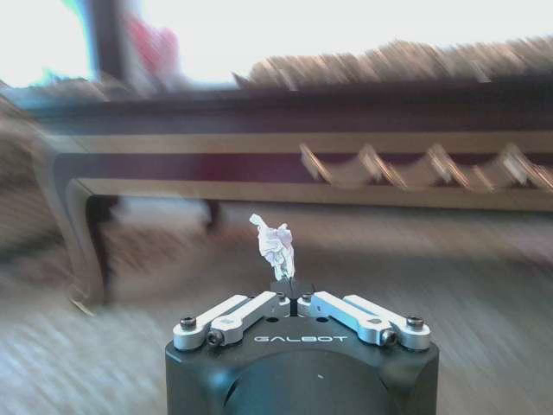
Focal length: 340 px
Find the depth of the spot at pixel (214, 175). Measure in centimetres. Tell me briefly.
Roughly 64.7 centimeters from the viewpoint.
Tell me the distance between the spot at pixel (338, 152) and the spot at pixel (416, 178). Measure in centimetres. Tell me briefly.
13.1 centimeters or so.
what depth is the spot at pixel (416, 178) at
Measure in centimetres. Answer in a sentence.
That's 54.1 centimeters.
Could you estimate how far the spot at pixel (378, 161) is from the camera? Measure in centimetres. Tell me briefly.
Maybe 54.2 centimeters.
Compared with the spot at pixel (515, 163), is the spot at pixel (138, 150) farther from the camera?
Yes
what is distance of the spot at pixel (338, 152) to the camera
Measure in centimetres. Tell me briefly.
55.7 centimeters, roughly.
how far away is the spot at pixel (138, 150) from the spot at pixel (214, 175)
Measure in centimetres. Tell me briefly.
Best guess: 16.4 centimeters.
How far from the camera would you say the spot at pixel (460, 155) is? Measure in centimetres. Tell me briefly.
Estimated at 51.4 centimeters.
